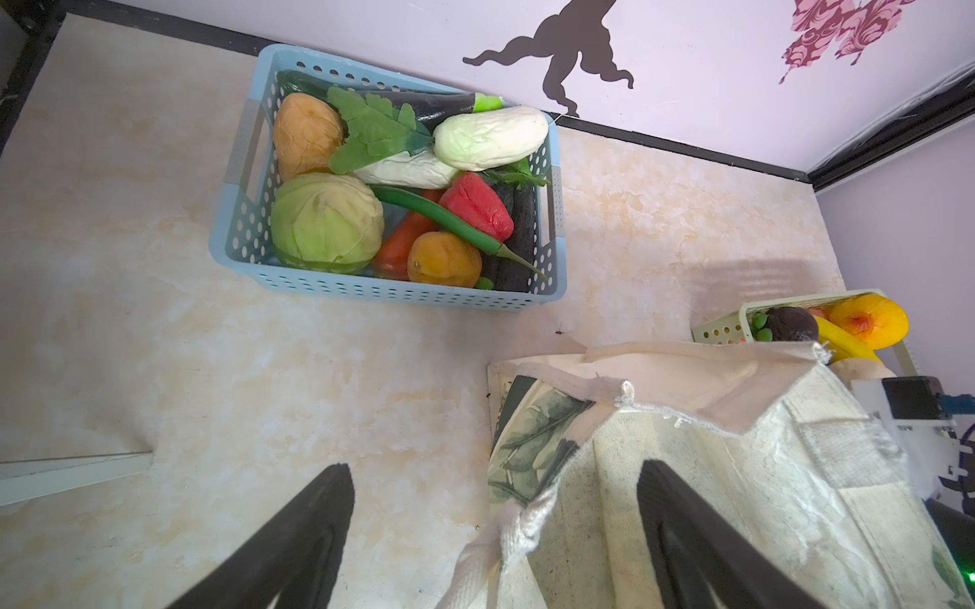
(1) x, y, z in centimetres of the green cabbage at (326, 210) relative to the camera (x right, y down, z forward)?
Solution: (-13.5, -6.0, 27.6)
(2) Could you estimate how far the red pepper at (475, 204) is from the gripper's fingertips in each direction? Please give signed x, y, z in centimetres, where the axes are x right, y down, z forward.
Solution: (-1.7, -13.0, 24.2)
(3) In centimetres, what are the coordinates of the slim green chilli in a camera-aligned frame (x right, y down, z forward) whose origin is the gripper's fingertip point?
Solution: (-10.3, -14.0, 25.1)
